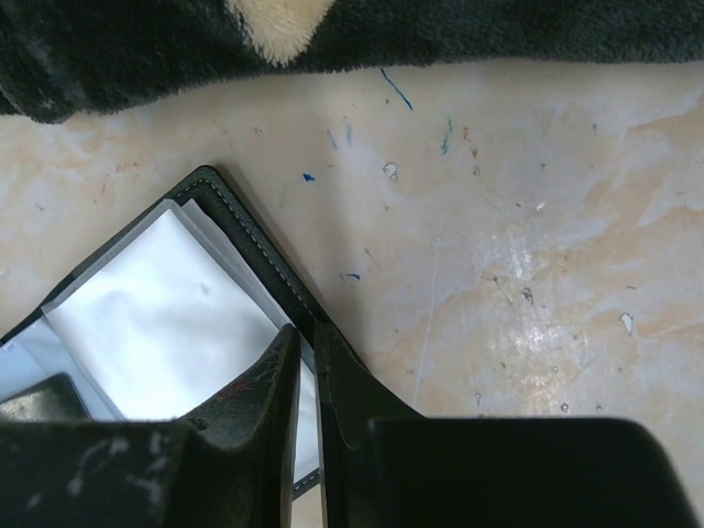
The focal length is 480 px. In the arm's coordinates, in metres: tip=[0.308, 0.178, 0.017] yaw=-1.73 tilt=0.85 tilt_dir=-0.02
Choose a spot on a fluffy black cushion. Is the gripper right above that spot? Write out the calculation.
Fluffy black cushion: pixel (47, 59)
Spot straight below the gripper: (310, 331)
Offset right in the picture ≈ -0.045 m
Offset up in the picture ≈ 0.065 m
Picture right, in the arm's axes = (cos(yaw), sin(yaw)) = (cos(-1.73), sin(-1.73)) = (-0.159, -0.987)
Picture up, in the arm's axes = (-sin(yaw), cos(yaw)) = (0.987, -0.159)
Move = offset right × picture right + offset up × picture up = -0.045 × (-0.159, -0.987) + 0.065 × (0.987, -0.159) = (0.071, 0.034) m
Goal = tip + move = (0.308, 0.178) + (0.071, 0.034) = (0.379, 0.212) m
Distance to move = √(0.071² + 0.034²) = 0.079 m
Lined up (within 0.02 m)? 0.079 ≥ 0.02, so no
